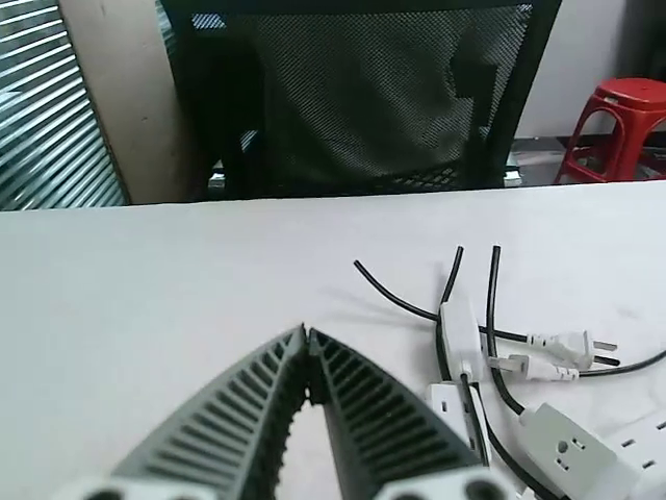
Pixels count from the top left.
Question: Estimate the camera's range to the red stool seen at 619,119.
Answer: The camera is 130.8 centimeters from the red stool seen at 619,119.

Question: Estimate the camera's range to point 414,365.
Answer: The camera is 26.3 centimeters from point 414,365.

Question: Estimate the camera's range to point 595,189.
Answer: The camera is 39.7 centimeters from point 595,189.

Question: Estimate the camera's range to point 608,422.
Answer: The camera is 23.1 centimeters from point 608,422.

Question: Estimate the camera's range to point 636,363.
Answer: The camera is 26.0 centimeters from point 636,363.

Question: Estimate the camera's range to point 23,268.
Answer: The camera is 33.3 centimeters from point 23,268.

